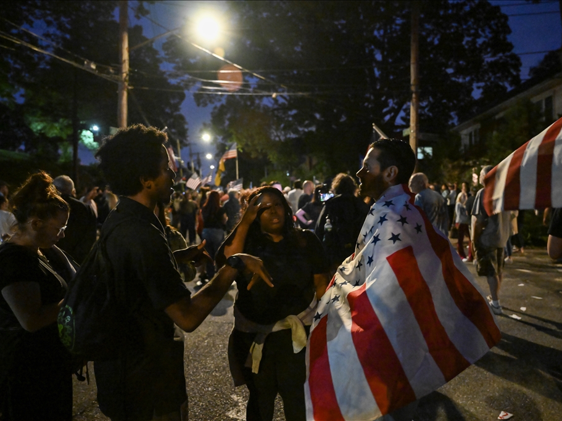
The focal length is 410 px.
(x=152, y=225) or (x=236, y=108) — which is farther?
(x=236, y=108)

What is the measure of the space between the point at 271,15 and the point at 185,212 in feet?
69.2

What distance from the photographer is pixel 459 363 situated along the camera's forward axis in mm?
2113

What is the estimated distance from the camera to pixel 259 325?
2.85 metres

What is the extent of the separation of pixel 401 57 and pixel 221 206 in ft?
80.9

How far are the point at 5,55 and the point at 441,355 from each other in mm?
35955

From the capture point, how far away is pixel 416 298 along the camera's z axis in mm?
2138

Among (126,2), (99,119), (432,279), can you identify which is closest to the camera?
(432,279)

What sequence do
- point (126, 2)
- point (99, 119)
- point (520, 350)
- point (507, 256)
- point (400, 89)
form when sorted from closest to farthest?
point (520, 350)
point (507, 256)
point (126, 2)
point (400, 89)
point (99, 119)

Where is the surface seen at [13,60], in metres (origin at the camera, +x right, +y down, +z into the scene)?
(-19.27, -10.80, 30.35)

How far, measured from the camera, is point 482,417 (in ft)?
11.8

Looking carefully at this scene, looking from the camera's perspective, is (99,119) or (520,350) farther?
(99,119)

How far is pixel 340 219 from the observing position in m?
5.54

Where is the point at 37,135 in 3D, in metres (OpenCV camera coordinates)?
(-20.48, -6.33, 35.40)

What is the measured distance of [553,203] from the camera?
2001 millimetres

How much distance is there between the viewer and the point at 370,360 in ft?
6.81

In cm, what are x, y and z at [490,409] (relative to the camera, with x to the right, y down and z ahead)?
(191, 182, 373)

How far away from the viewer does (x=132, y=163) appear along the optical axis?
74.2 inches

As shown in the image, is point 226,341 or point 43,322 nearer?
point 43,322

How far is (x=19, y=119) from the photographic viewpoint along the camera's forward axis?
37691 mm

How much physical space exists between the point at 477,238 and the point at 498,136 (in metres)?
9.94

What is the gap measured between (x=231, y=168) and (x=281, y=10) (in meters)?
34.2

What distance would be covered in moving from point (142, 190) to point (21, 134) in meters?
45.4
